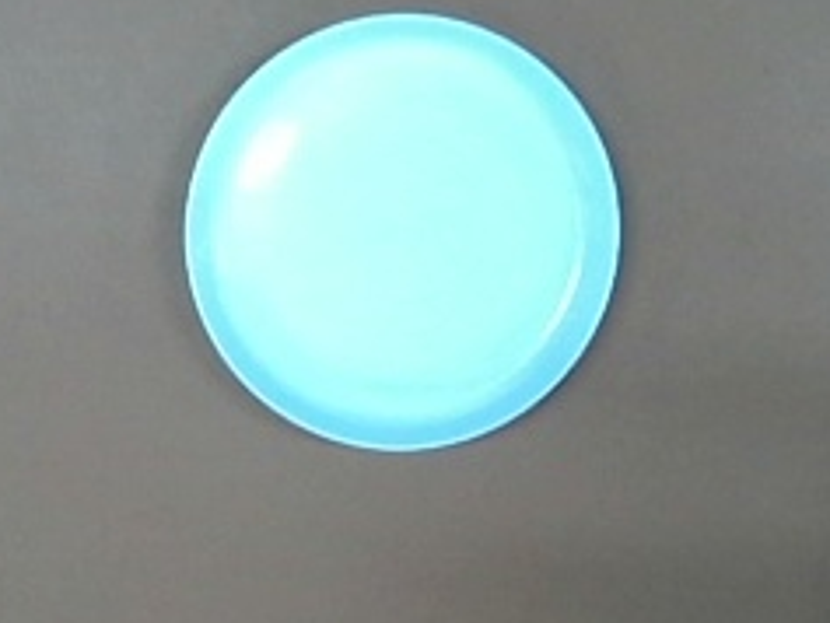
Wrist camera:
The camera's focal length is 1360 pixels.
the pale blue plate width across: 19 cm
the pale blue plate depth: 59 cm
